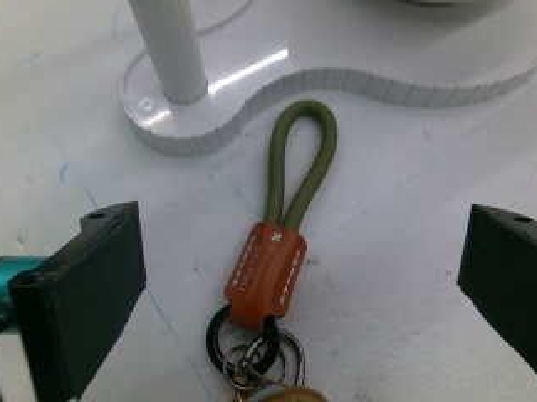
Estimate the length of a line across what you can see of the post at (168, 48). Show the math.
True size ≈ 1.9 cm
Endpoints: (150, 55), (197, 37)
Size in pixels = √((197 - 150)² + (55 - 37)²) = 50 px
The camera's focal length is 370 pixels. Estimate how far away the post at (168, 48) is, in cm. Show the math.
Depth = focal length · true size / size in pixels = 370 · 1.9 / 50 = 14.1 cm
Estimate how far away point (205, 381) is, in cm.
13.6
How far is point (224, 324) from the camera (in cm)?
14.1
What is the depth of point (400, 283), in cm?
14.9
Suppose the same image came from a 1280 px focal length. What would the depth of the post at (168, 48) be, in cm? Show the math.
Depth = focal length · true size / size in pixels = 1280 · 1.9 / 50 = 48.6 cm
